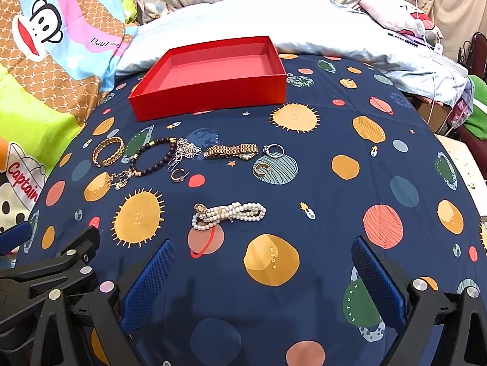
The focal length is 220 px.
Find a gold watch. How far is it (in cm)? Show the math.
Position in the image: (232, 151)
Endpoints: (204, 151), (258, 151)
Span in pixels = 258 - 204 = 54 px
Actual span: about 6.5 cm
Distance = focal length * actual span / span in pixels = 220 * 6.5 / 54 = 26.5 cm
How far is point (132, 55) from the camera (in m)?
0.456
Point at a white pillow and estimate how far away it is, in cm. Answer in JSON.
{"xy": [263, 19], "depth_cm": 61.5}
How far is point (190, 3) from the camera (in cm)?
88.7
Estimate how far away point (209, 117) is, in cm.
30.0
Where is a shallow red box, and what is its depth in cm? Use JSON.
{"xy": [207, 97], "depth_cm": 29.3}
